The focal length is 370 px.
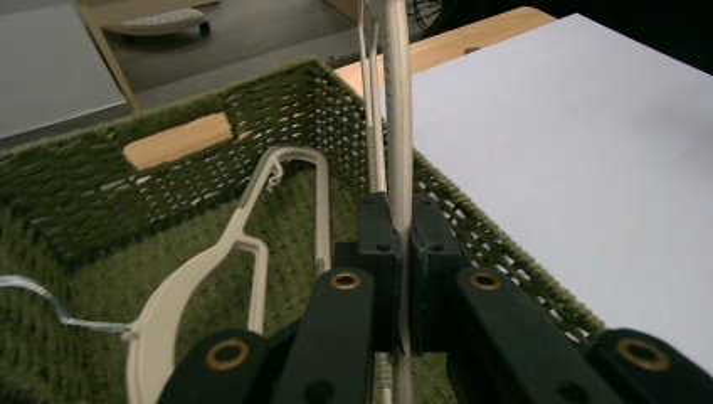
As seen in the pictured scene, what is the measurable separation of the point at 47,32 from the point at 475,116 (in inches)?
48.17

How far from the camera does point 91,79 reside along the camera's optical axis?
46.06 inches

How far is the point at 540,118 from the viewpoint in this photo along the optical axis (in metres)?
0.477

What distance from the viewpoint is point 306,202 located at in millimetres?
365

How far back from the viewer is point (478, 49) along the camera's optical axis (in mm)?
620

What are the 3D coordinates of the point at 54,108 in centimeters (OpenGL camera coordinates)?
(-95.9, 29.7, -114.8)

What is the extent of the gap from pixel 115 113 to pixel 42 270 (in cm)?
125.5

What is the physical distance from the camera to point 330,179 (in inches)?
15.14

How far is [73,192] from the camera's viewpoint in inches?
10.74

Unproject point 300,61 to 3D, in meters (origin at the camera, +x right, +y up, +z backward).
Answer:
(-0.050, 0.123, -0.318)

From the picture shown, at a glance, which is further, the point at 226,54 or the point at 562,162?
the point at 226,54

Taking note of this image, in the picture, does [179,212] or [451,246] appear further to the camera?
[179,212]

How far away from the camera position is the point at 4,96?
3.432ft

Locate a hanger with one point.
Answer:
(399, 143)

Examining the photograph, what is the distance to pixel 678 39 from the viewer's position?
0.846 metres

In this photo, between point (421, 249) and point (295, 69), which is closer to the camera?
point (421, 249)

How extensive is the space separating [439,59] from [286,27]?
1435 mm

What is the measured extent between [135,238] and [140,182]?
0.202ft
